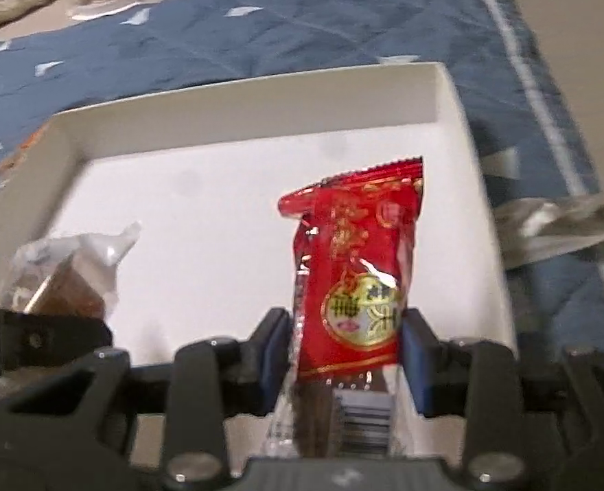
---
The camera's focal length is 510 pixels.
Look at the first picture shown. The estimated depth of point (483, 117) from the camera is thirty-seven centimetres.
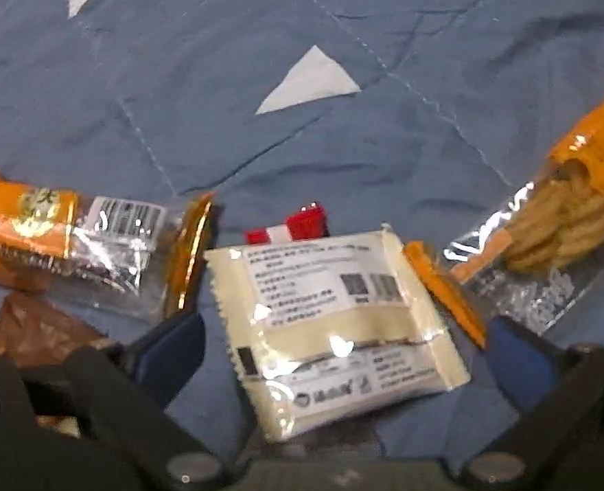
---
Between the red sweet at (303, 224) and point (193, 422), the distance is eight centimetres.
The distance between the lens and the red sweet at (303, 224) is eighteen centimetres.
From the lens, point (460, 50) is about nineteen centimetres away.
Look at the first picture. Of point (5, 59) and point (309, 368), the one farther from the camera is point (5, 59).
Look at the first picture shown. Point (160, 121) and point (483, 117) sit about twenty-five centimetres from each other.
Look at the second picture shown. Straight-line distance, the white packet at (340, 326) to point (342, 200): five centimetres.
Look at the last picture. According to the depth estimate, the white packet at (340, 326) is fifteen centimetres from the camera.
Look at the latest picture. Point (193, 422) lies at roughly seventeen centimetres from the camera.
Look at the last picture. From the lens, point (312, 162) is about nineteen centimetres away.
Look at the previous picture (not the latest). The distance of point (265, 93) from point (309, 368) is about twenty-eight centimetres.
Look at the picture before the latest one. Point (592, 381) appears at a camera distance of seven centimetres.
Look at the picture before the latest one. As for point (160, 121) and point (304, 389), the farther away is point (160, 121).
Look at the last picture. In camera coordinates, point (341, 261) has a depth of sixteen centimetres.
